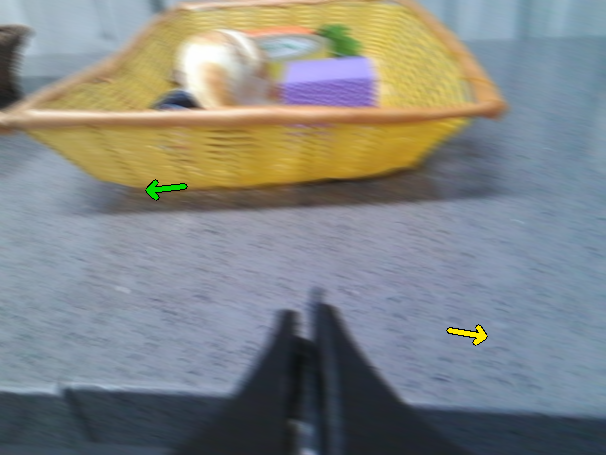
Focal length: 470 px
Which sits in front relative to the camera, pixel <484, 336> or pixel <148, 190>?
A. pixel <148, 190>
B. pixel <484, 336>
B
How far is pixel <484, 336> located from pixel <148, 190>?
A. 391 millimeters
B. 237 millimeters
B
